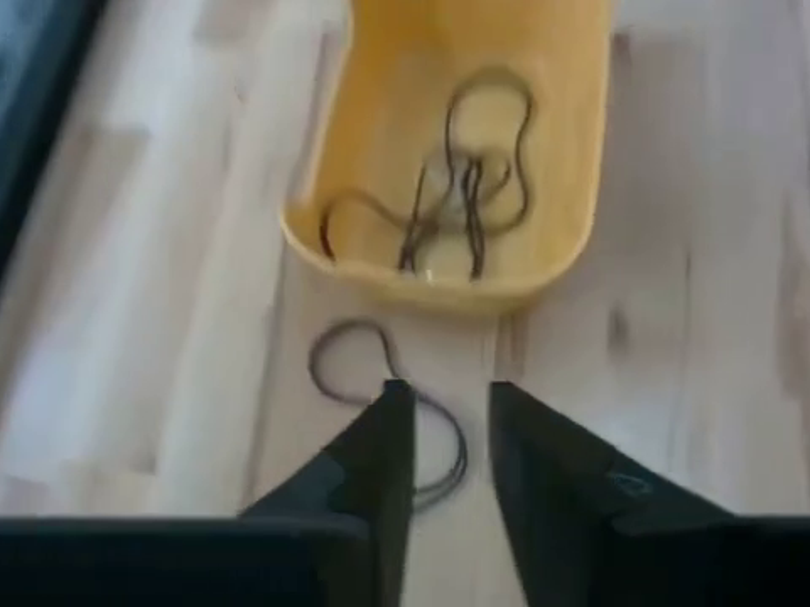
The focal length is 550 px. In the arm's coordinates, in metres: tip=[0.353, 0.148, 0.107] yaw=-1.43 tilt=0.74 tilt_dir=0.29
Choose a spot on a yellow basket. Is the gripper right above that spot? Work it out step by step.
Yellow basket: at (426, 41)
Spot straight below the gripper: (467, 463)
Error right in the picture ≈ -0.011 m
Error up in the picture ≈ 0.193 m
Picture right, in the arm's axes = (cos(yaw), sin(yaw)) = (cos(-1.43), sin(-1.43)) = (0.140, -0.990)
Picture up, in the arm's axes = (-sin(yaw), cos(yaw)) = (0.990, 0.140)
Move = error right * picture right + error up * picture up = -0.011 * (0.140, -0.990) + 0.193 * (0.990, 0.140) = (0.190, 0.038) m
New position = tip + move = (0.353, 0.148) + (0.190, 0.038) = (0.543, 0.186) m
Length of the move = sqrt(0.190^2 + 0.038^2) = 0.194 m
Lined up (within 0.02 m)? 0.194 >= 0.02, so no
